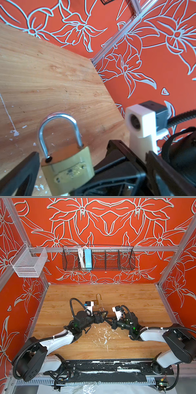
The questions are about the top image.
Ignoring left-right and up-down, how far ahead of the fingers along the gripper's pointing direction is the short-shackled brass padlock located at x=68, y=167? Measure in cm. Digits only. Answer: 0.6
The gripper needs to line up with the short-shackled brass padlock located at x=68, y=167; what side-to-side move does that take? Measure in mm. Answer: left: 23
